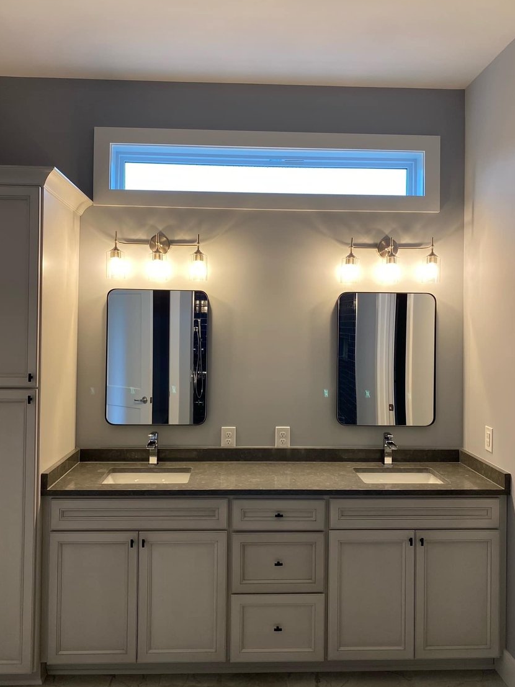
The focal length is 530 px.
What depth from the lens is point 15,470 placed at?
7.60ft

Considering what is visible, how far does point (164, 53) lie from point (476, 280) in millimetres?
1951

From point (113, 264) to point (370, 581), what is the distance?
6.58 ft

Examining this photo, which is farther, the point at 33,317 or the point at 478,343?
the point at 478,343

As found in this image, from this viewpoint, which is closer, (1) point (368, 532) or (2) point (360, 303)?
(1) point (368, 532)

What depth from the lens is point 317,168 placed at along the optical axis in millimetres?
2936

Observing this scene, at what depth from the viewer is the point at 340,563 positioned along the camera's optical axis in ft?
7.91

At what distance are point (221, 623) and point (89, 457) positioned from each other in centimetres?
109

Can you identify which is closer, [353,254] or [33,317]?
[33,317]

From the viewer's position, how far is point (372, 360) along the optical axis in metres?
2.89

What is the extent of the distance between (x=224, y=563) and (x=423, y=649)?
3.23 ft

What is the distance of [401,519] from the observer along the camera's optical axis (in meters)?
2.42

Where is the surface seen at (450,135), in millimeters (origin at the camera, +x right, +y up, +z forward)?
(1073, 1158, 2909)

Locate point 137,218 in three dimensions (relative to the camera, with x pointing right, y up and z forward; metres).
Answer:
(-0.65, 0.68, 2.85)

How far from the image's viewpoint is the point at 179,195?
282cm

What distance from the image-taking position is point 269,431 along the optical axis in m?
2.89

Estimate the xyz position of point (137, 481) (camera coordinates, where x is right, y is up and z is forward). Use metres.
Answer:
(-0.61, -0.70, 2.69)

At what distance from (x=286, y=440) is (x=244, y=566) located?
715 mm

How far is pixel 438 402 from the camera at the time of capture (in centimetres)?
292

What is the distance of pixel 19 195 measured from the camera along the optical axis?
2283mm

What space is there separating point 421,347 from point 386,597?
128cm
